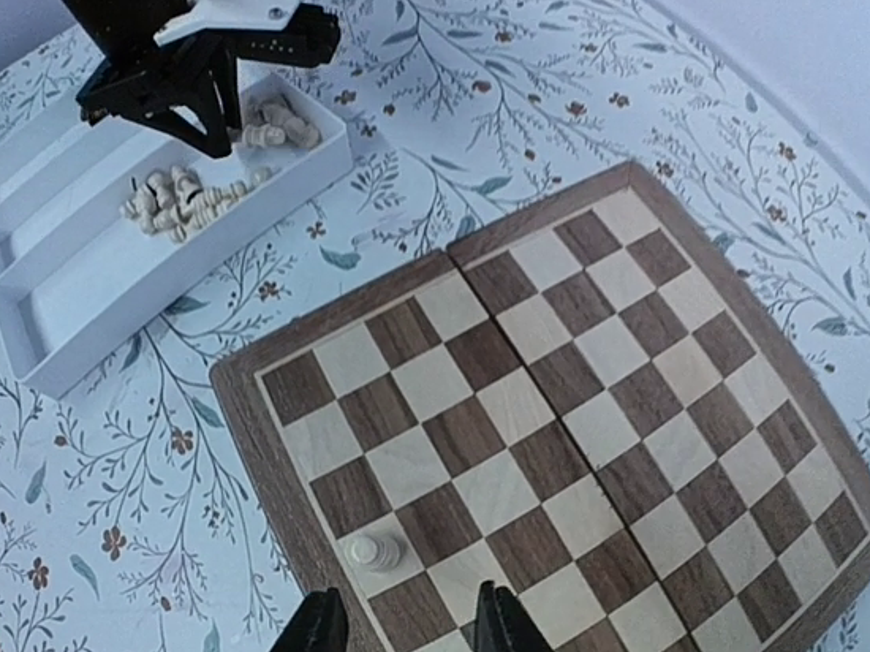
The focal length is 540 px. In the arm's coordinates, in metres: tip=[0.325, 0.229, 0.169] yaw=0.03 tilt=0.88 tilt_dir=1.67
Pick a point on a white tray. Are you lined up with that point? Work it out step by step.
White tray: pixel (75, 276)
Going straight down, the gripper lands at: (431, 589)
Offset right in the image ≈ -0.250 m
Offset up in the image ≈ 0.196 m
Image right, in the arm's axes = (cos(yaw), sin(yaw)) = (cos(0.03), sin(0.03)) = (1.000, 0.030)
Image up, in the arm's axes = (-sin(yaw), cos(yaw)) = (-0.030, 1.000)
Move = offset right * image right + offset up * image up = -0.250 * (1.000, 0.030) + 0.196 * (-0.030, 1.000) = (-0.256, 0.189) m
Goal = tip + move = (0.325, 0.229) + (-0.256, 0.189) = (0.069, 0.418) m
Length of the move = sqrt((-0.256)^2 + 0.189^2) = 0.318 m
Lined up (within 0.02 m)? 0.318 >= 0.02, so no
